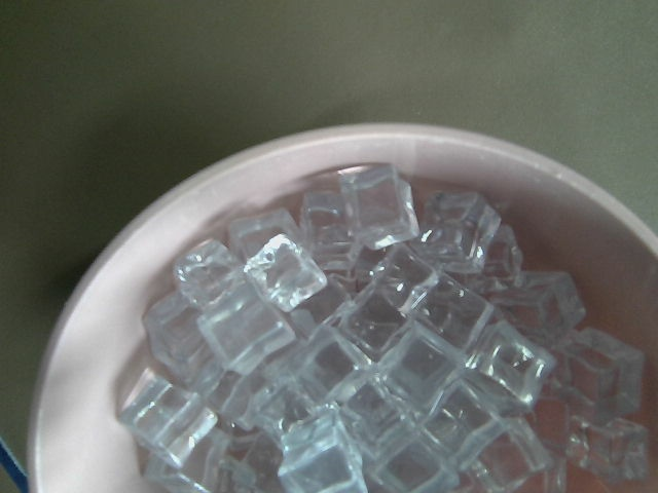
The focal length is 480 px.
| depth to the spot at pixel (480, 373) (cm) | 17 |
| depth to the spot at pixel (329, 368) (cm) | 17 |
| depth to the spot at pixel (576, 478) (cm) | 18 |
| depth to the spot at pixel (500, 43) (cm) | 21 |
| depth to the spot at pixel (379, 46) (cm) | 21 |
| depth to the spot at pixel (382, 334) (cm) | 17 |
